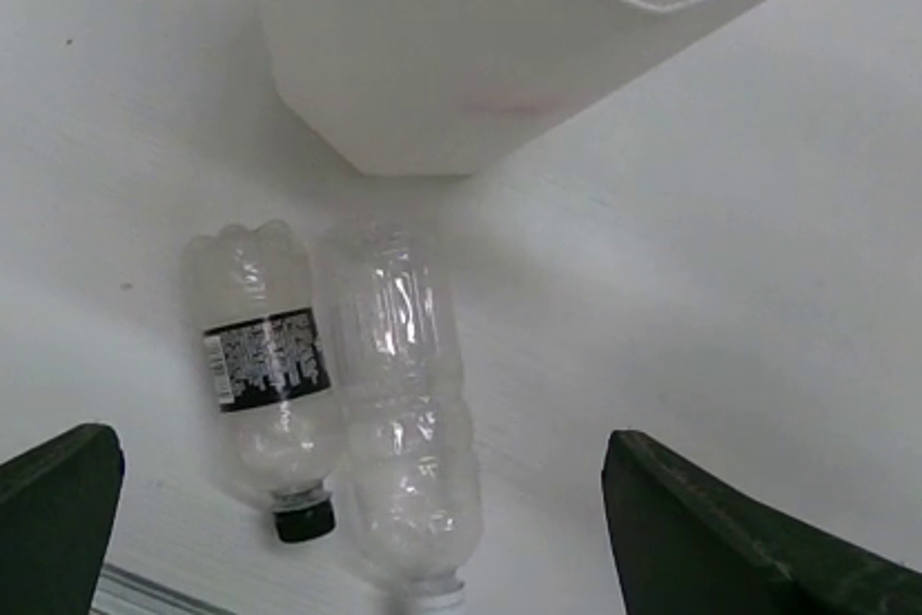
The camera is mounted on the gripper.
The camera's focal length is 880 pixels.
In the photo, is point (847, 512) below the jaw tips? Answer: Yes.
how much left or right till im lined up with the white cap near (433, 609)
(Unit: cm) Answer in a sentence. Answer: The side-to-side move that centers the gripper on the white cap near (433, 609) is 2.7 centimetres to the right.
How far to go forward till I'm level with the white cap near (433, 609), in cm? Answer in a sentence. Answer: The gripper's remaining advance to be level with the white cap near (433, 609) is 9.2 centimetres.
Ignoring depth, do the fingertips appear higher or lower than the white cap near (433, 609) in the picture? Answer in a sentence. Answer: The fingertips are higher in the picture.
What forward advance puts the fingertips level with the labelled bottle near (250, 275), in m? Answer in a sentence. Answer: Along the gripper's pointing direction, the labelled bottle near (250, 275) lies ahead of the fingertips by 0.207 metres.
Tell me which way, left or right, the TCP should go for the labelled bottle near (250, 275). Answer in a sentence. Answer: Relative to the gripper, the labelled bottle near (250, 275) is on the left.
